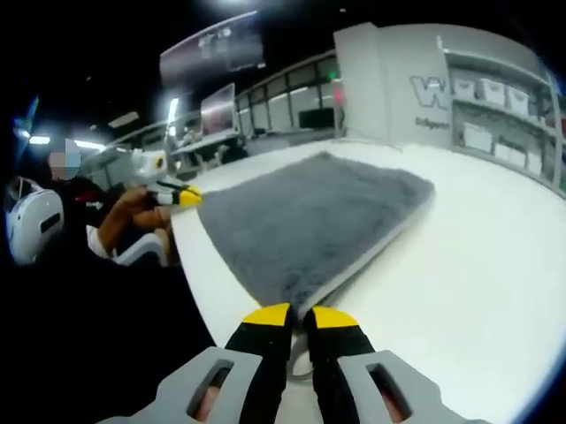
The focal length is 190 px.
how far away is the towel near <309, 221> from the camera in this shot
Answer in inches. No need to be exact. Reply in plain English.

The towel near <309, 221> lies at roughly 9 inches from the camera.

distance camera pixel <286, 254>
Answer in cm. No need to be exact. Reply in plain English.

From where the picture was taken, pixel <286, 254> is about 17 centimeters away.

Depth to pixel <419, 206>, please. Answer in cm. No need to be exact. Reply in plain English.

Measured from the camera, pixel <419, 206> is 20 centimeters away.

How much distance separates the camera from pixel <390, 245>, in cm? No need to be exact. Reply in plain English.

The depth of pixel <390, 245> is 18 centimeters.

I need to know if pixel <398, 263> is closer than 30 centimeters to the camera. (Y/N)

Y

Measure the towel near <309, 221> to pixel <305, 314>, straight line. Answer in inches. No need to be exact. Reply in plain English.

The vector from the towel near <309, 221> to pixel <305, 314> has a length of 5 inches.

